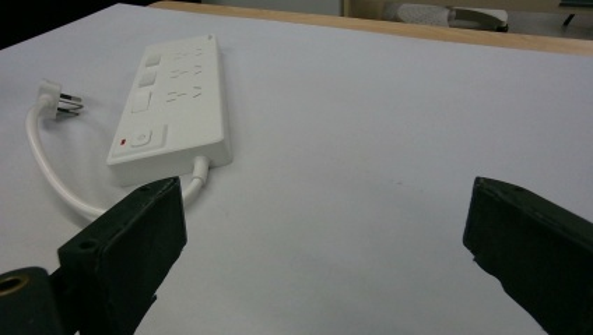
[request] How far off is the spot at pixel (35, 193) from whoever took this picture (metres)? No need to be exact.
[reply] 0.23
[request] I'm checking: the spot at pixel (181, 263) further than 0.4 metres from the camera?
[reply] no
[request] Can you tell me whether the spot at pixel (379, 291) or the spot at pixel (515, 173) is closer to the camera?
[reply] spot at pixel (379, 291)
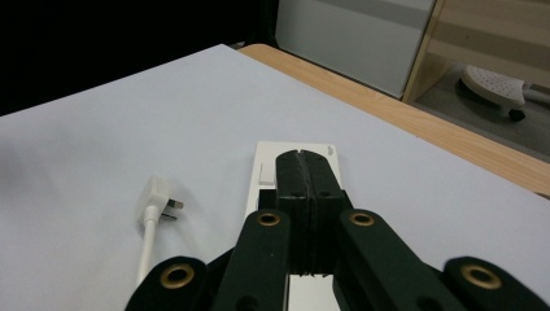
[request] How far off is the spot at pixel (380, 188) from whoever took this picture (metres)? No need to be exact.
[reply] 0.29
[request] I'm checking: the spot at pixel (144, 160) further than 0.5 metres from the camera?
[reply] no
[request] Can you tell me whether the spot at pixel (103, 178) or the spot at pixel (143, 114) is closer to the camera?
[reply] spot at pixel (103, 178)
